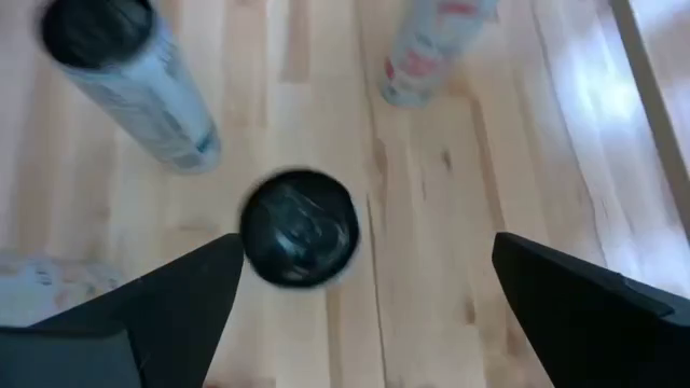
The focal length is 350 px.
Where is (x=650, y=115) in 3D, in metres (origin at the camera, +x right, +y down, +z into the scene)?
(0.193, -0.048, 0.218)

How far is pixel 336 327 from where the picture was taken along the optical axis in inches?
11.49

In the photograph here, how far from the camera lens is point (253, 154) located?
32.3 centimetres

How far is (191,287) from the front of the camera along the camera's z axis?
0.248ft

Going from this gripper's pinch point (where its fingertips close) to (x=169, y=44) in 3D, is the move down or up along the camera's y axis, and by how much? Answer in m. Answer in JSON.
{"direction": "up", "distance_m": 0.098}

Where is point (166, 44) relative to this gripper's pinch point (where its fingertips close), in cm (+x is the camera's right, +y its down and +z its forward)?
(-10.4, -9.6, 7.5)

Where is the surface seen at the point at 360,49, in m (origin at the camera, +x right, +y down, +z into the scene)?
(0.018, -0.150, 0.368)

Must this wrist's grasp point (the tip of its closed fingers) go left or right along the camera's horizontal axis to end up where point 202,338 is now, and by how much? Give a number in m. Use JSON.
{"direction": "left", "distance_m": 0.044}

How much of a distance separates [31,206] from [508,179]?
0.43 metres

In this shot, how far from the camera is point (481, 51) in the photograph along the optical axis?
0.39m

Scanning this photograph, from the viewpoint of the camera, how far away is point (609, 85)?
39.6cm

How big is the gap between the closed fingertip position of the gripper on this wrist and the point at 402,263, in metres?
0.21

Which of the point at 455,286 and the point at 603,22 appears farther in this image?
the point at 603,22

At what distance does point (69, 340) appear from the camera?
0.05m

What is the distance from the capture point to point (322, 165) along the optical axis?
1.076 feet

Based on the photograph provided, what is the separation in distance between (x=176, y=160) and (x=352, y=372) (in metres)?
0.22

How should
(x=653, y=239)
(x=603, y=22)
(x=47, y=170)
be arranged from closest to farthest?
(x=47, y=170), (x=653, y=239), (x=603, y=22)

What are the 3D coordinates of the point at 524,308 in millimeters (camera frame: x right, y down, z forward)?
(49, 31, 93)

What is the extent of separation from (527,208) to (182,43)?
14.83 inches

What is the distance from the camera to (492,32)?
396mm

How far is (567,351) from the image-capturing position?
0.08m

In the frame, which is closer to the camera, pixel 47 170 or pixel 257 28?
pixel 47 170

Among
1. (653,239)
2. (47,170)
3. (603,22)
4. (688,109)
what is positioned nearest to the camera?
(688,109)

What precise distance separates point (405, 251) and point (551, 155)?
0.19 meters

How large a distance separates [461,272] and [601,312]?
0.847ft

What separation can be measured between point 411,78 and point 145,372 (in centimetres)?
29.0
